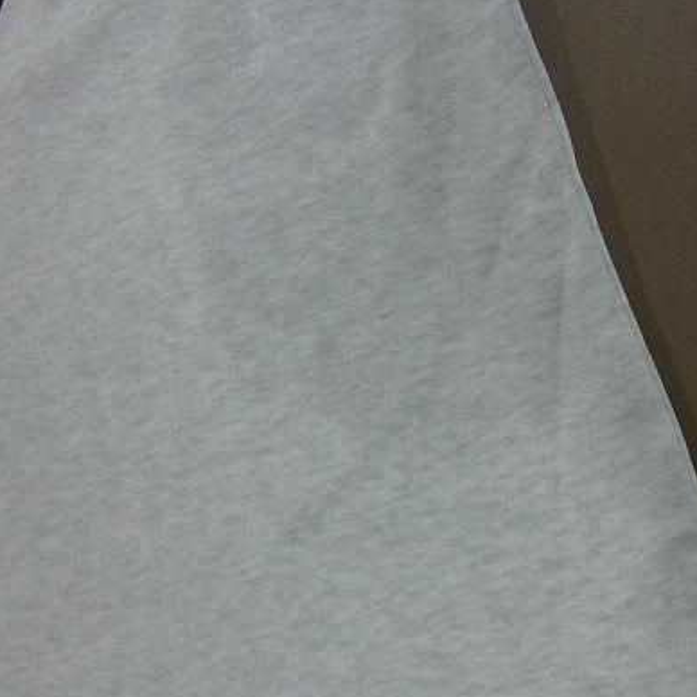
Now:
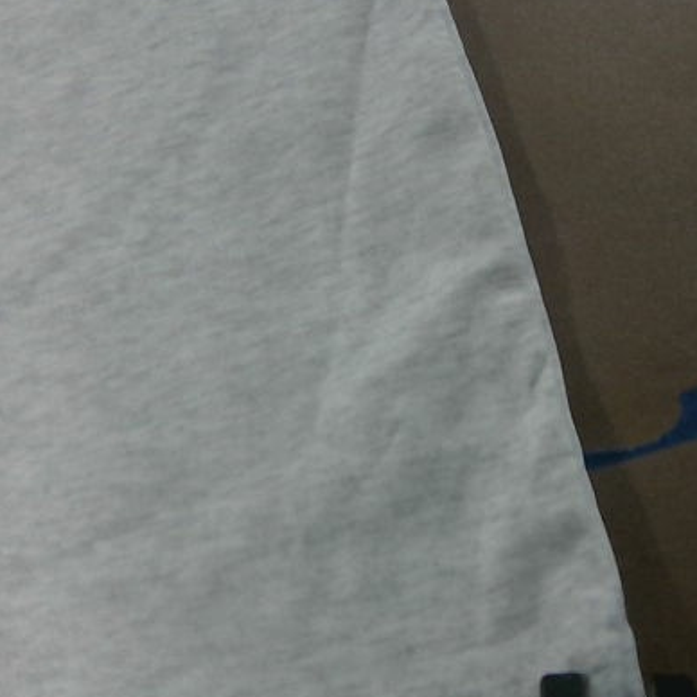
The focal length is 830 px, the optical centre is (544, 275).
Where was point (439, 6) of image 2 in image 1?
[621, 302]
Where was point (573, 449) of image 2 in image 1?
out of view
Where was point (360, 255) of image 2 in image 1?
[577, 509]
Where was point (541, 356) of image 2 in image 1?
out of view
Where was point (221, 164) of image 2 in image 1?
[456, 424]
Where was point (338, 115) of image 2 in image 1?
[546, 389]
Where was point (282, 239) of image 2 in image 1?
[514, 491]
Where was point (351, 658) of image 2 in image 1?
out of view
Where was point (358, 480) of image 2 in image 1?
[596, 685]
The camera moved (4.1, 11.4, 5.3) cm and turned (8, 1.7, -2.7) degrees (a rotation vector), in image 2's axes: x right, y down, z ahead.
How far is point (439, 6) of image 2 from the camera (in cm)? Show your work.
Same point in image 1: (621, 302)
Lens distortion: small
Corrected for the turn = (621, 302) rotated by (-8, -1.7, 2.7) degrees = (593, 422)
Disparity in y = 422 - 6 = 416 px
Pixels from centre = 422 - 275 = 147 px
Depth = (focal length * move down - pixels from centre * move ahead) / disparity = (830 * 11.4 - 147 * 5.3) / 416 = (9462 - 779.1) / 416 = 8682.9 / 416 = 20.9 cm
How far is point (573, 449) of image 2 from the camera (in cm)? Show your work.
Same point in image 1: out of view, so can't triangulate
Depth: about 16.8 cm
